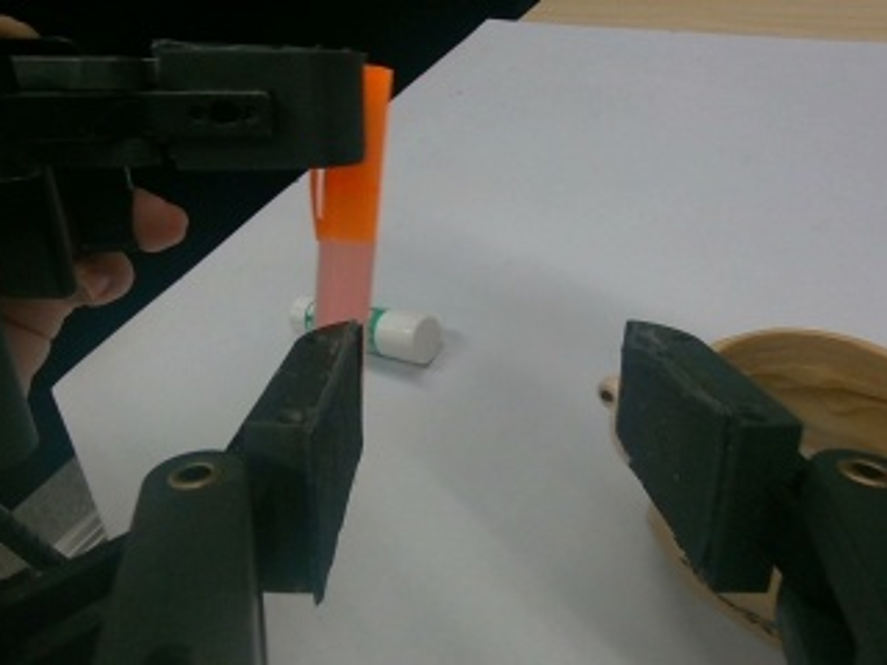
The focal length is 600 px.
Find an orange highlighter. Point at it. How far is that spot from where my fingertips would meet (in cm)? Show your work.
Where the fingertips would meet: at (484, 366), depth ≈ 11.2 cm
Orange highlighter: at (345, 187), depth ≈ 13.5 cm
Ahead = object depth − fingertip depth = 13.5 − 11.2 = 2.3 cm
Right of the fingertips ≈ -2.9 cm
Down from the fingertips ≈ -3.9 cm
Distance = √(ahead² + right² + down²) = √(2.3² + (-2.9)² + (-3.9)²) = 5.4 cm
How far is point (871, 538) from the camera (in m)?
0.06
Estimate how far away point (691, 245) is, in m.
0.30
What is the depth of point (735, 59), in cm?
37.8
